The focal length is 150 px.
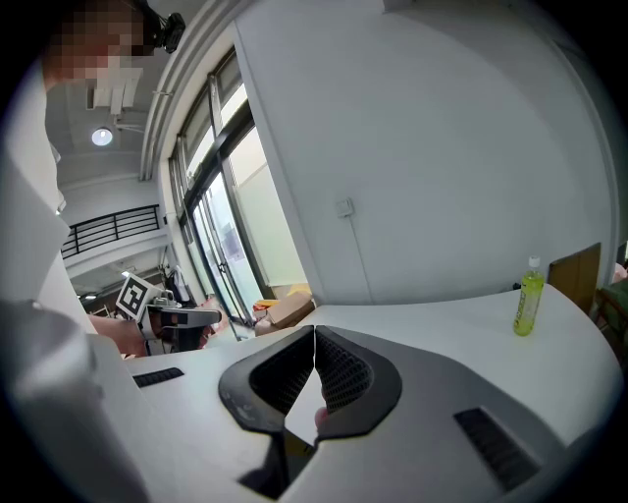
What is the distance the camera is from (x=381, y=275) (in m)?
0.709

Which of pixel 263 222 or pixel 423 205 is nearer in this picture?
pixel 423 205

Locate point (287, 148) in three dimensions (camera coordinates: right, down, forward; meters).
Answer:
(-0.169, -0.620, 0.770)

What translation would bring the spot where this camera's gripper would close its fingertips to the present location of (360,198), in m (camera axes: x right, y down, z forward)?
(0.221, -0.309, 0.557)

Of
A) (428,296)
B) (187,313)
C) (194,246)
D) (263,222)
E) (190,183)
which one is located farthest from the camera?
(194,246)

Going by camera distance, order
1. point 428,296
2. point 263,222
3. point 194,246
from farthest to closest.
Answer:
point 194,246, point 263,222, point 428,296

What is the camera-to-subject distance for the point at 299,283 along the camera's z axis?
55.23 inches

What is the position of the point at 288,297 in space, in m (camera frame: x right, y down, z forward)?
(-0.174, 0.290, 0.948)

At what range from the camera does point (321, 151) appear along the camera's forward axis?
2.243ft

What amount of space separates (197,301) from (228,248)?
7.121 ft

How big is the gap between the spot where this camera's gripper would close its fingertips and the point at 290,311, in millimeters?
745

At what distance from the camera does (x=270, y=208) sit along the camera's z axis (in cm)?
134.3

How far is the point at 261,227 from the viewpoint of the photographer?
57.97 inches

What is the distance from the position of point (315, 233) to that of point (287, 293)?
987 millimetres

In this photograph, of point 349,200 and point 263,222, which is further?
point 263,222

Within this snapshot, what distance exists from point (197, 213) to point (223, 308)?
1.845 m

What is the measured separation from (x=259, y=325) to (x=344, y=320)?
601 millimetres

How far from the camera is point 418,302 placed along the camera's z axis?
637mm

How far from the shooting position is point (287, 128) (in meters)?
0.728

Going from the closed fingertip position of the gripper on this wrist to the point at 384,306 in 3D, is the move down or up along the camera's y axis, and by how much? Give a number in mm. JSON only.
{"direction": "down", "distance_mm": 196}

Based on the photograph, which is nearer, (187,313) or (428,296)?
(187,313)

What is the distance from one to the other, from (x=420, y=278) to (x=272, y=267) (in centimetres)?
133.9

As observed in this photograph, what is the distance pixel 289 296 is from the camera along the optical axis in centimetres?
95.0

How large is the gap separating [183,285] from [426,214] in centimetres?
415.8

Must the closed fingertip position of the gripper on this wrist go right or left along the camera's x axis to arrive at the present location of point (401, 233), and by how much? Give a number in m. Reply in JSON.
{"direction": "right", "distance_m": 0.396}

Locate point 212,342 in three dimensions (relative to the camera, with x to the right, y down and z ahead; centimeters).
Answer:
(-175.5, 152.2, 201.0)

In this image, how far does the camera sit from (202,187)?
1.846 meters
